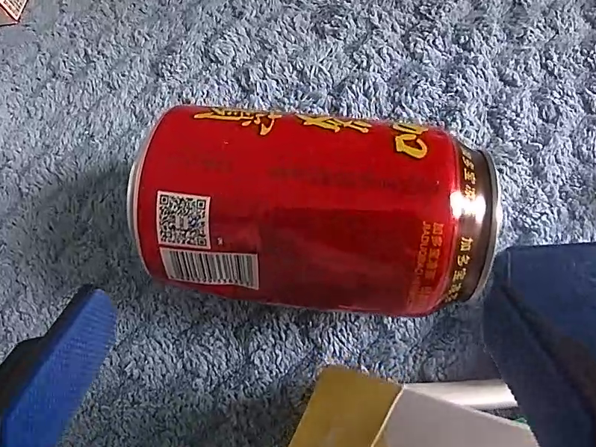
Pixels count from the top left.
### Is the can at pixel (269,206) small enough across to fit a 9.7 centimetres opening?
yes

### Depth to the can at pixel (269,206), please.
5.3 inches

